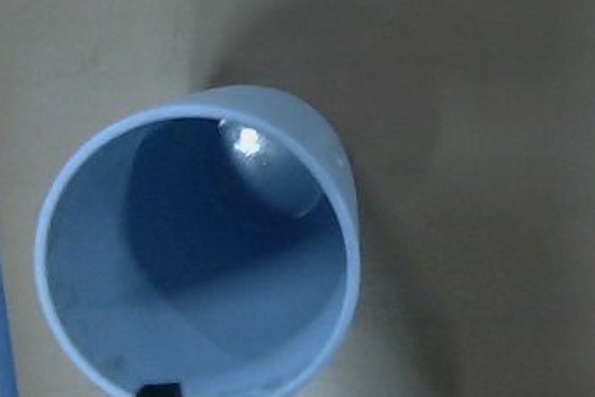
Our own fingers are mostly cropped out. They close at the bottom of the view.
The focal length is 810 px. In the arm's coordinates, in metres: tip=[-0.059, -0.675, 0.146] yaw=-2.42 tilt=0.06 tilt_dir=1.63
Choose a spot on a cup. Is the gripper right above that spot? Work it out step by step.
Cup: at (199, 253)
Going straight down, the gripper lands at: (420, 199)
Error right in the image ≈ -0.073 m
Error up in the image ≈ -0.009 m
Image right, in the arm's axes = (cos(yaw), sin(yaw)) = (cos(-2.42), sin(-2.42)) = (-0.751, -0.661)
Image up, in the arm's axes = (-sin(yaw), cos(yaw)) = (0.661, -0.751)
Move = error right × image right + error up × image up = -0.073 × (-0.751, -0.661) + (-0.009) × (0.661, -0.751) = (0.049, 0.055) m
Goal = tip + move = (-0.059, -0.675) + (0.049, 0.055) = (-0.010, -0.620) m
Distance to move = √(0.049² + 0.055²) = 0.074 m
Lined up (within 0.02 m)? 0.074 ≥ 0.02, so no
